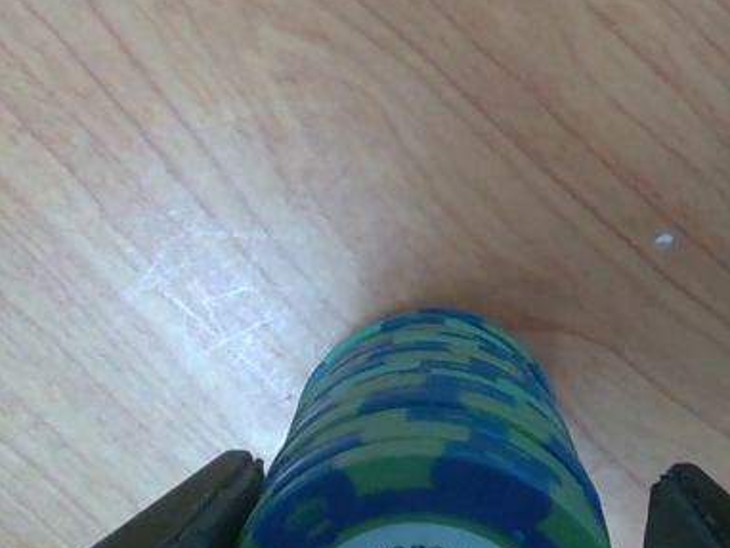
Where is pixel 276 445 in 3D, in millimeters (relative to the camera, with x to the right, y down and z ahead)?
(-15, 29, 132)

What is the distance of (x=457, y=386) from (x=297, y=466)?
0.064 ft

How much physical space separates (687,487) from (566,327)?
0.041 metres

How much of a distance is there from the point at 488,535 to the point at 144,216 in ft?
0.270

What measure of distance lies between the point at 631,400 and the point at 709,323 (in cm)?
1.8

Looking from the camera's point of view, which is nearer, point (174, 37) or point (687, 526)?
point (687, 526)

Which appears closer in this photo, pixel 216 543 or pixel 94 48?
pixel 216 543

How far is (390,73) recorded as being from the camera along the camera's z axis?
115mm

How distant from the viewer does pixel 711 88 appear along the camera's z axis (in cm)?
10.6

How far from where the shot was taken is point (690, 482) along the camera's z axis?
0.081m

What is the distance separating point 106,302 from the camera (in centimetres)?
13.3

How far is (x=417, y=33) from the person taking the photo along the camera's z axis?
113 mm

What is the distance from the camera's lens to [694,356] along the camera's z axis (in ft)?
0.378

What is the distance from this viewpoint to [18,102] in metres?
0.128

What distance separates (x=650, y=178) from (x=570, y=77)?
0.065 ft

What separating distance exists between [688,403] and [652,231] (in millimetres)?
29

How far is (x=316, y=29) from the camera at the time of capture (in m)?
0.116

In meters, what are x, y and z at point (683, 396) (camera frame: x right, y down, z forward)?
(0.052, 0.020, 0.117)

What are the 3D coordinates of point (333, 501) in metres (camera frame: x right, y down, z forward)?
(-0.003, 0.021, 0.071)

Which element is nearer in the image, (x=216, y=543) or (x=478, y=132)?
(x=216, y=543)

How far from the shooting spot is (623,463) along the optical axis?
0.121 metres
